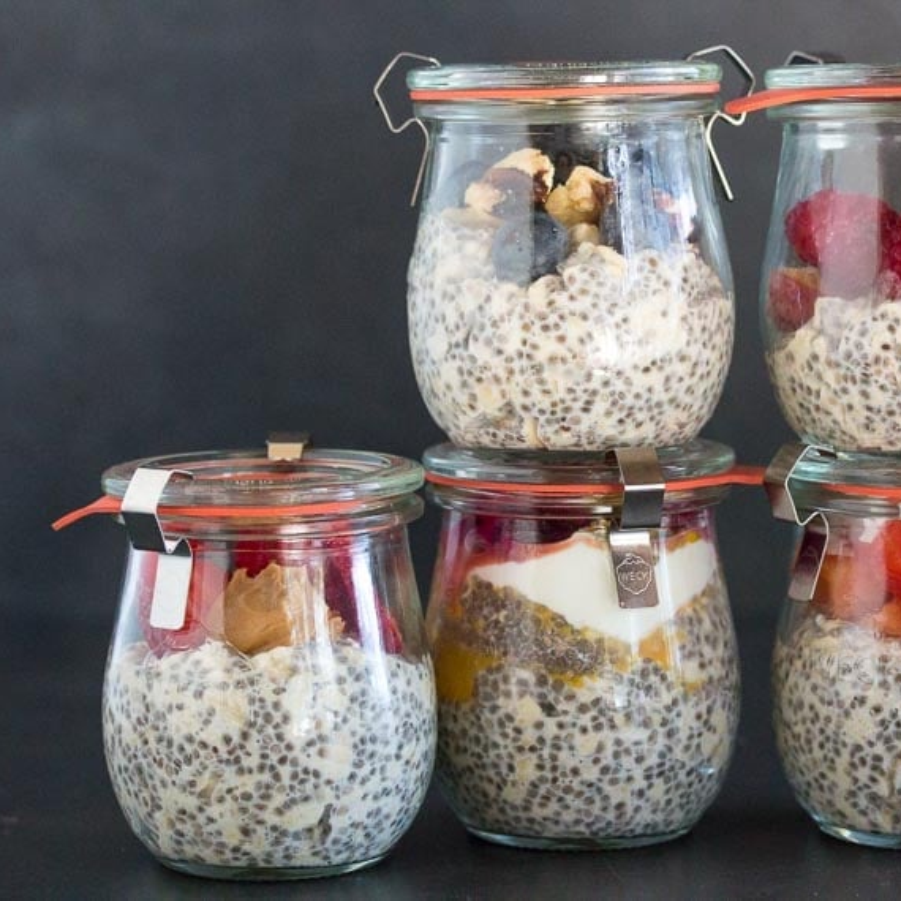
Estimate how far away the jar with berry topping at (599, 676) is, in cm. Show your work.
Edges: (581, 453), (581, 850)
Actual span ≈ 8.5 cm
Span in the image = 850 − 453 = 397 px
Focal length ≈ 3190 px
Depth = focal length × actual span / span in the image = 3190 × 8.5 / 397 = 68.3 cm
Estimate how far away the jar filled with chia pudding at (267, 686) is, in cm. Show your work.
Edges: (243, 450), (243, 881)
Actual span ≈ 8.8 cm
Span in the image = 881 − 450 = 431 px
Depth = focal length × actual span / span in the image = 3190 × 8.8 / 431 = 65.1 cm
